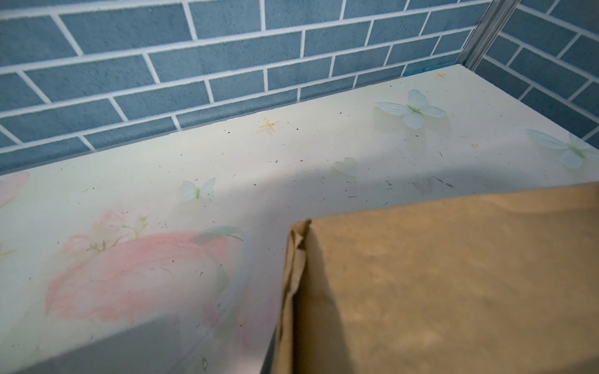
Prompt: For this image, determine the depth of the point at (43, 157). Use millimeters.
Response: Its depth is about 300 mm.

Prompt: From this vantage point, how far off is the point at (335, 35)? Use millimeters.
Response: Approximately 338 mm.

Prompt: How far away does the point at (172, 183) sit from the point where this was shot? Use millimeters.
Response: 266 mm from the camera.

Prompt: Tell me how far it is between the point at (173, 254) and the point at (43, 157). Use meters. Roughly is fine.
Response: ~0.27 m

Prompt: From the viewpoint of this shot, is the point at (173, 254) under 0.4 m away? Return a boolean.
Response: True

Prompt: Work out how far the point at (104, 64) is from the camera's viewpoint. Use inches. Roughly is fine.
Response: It's about 10 in away.

